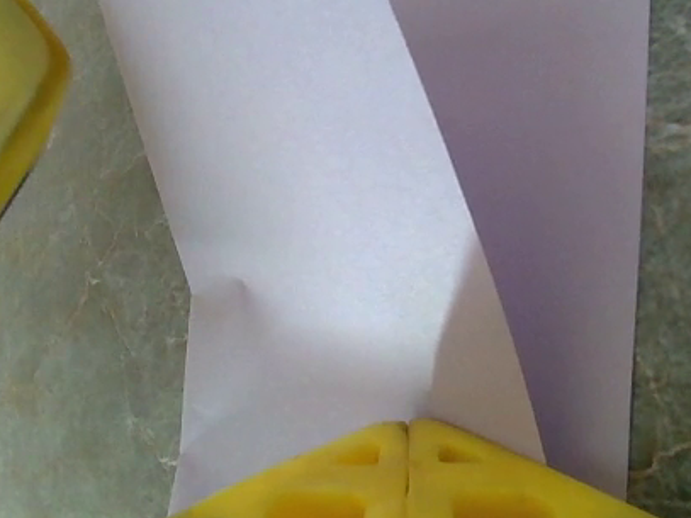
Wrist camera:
[request] How far back from the lens is the point at (639, 12)? [millimetres]
[reply] 71 mm
[request] the depth at the paper at (287, 177)? [millimetres]
[reply] 114 mm
[request] camera to the point at (391, 330) distance pls
[millimetres]
[reply] 99 mm
[request] Could you estimate how far the point at (449, 355) is from the camera? [millimetres]
[reply] 91 mm
[request] Depth comparison between the point at (600, 5) and the point at (364, 359): which is farther?
[reply] The point at (364, 359)
[request] depth from camera for the point at (571, 428)
[millimetres]
[reply] 81 mm
[request] Determine the distance from the point at (571, 428) to the paper at (287, 177). [millimetres]
[reply] 61 mm
